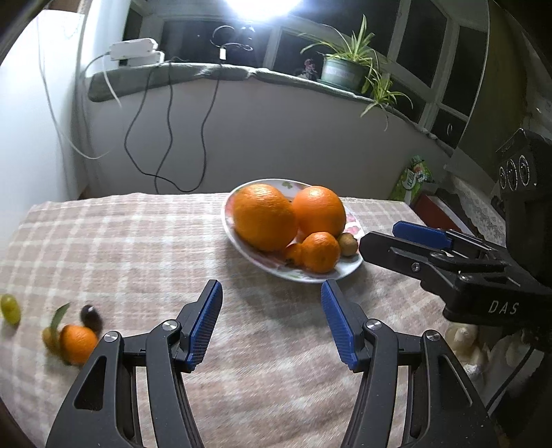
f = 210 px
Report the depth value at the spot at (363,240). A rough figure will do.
around 12 centimeters
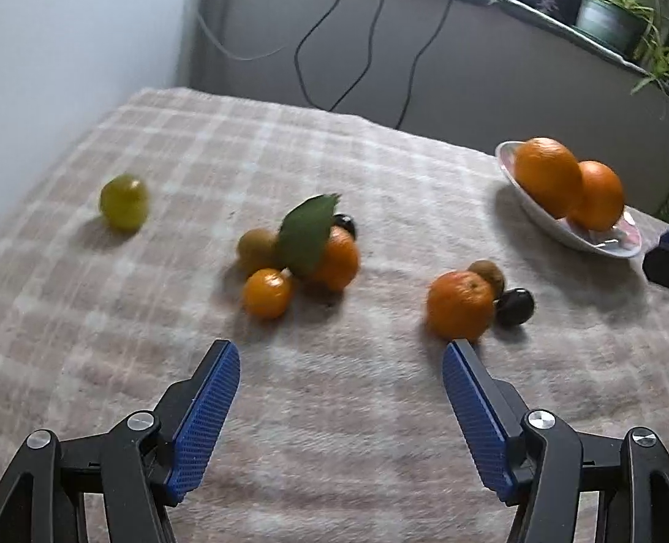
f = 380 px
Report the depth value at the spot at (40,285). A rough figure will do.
around 16 centimeters
